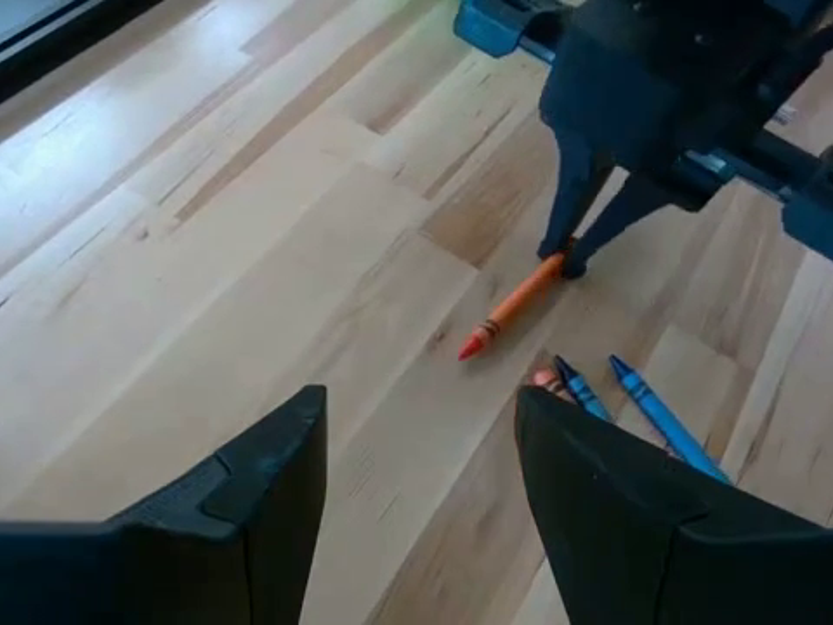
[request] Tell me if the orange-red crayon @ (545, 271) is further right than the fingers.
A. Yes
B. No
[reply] A. Yes
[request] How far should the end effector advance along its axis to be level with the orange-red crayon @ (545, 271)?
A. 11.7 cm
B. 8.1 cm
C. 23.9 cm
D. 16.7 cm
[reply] D. 16.7 cm
